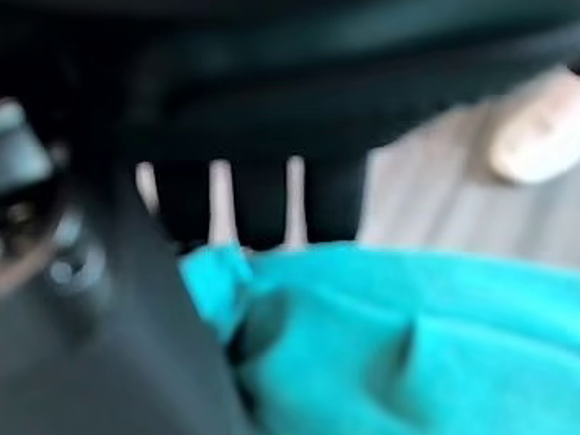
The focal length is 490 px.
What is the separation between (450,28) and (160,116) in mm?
40

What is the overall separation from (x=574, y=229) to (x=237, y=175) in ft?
2.049

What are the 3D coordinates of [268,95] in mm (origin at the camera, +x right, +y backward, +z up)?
(-3, -60, 15)

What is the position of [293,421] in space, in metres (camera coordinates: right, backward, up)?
(0.001, -0.112, -0.047)

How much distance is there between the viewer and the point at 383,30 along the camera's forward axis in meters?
0.064

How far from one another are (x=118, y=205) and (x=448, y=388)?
0.084m

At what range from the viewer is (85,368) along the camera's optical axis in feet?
0.192

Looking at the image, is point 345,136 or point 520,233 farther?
point 520,233

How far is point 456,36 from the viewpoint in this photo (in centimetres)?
7.0

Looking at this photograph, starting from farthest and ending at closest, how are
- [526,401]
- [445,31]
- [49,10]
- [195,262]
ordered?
[195,262] > [526,401] > [445,31] > [49,10]

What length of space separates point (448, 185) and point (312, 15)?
705mm

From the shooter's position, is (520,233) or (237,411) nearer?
(237,411)

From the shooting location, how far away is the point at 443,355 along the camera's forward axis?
11.6 centimetres

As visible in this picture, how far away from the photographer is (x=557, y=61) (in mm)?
72

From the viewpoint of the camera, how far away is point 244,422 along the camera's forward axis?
0.088 meters

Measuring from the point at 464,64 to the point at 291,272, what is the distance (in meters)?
0.071

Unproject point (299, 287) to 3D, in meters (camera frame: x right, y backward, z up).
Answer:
(0.002, -0.126, -0.018)

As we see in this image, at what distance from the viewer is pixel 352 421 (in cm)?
11.1

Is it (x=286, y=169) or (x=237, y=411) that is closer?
(x=237, y=411)

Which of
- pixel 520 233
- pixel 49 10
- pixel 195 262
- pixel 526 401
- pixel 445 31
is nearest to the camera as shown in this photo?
pixel 49 10

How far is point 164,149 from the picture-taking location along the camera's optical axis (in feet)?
0.225

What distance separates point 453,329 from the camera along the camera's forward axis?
0.393 ft
